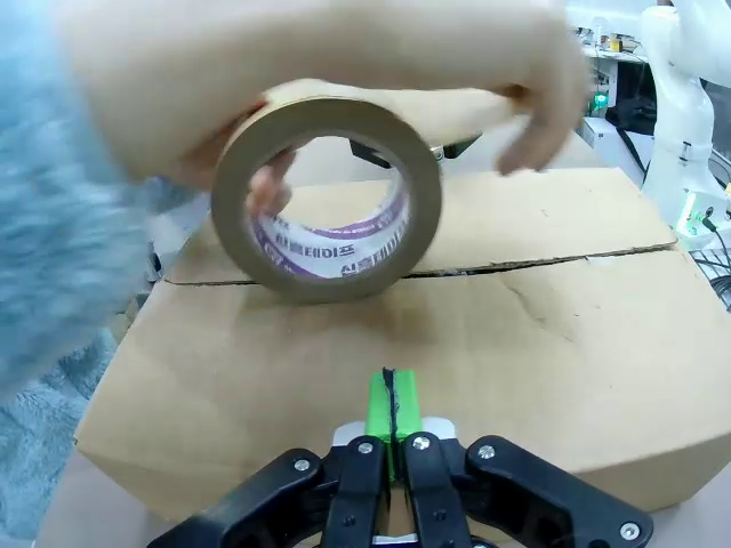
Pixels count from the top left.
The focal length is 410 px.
Looking at this photo, is pixel [641, 66] or pixel [193, 380] farther from where the picture was taken? Use a full sentence. Answer: Of pixel [641, 66] and pixel [193, 380], the one with the larger depth is pixel [641, 66].
What's the camera's distance to pixel [603, 130]? Tell me briefly. Answer: The depth of pixel [603, 130] is 165.8 centimetres.
How far is pixel [511, 259] from me, looking through this camera? Tell me briefly. Answer: Pixel [511, 259] is at a depth of 23.6 centimetres.
How far off is pixel [89, 481] from whoever took this picture? Tell me briefly. Answer: Pixel [89, 481] lies at roughly 24.8 centimetres from the camera.
Give me the depth of pixel [661, 263]. Use a full sentence. Answer: The distance from the camera to pixel [661, 263] comes out to 19.8 centimetres.
How far does the camera sit from pixel [513, 340]? Tell me briefly. Answer: The depth of pixel [513, 340] is 18.0 centimetres.
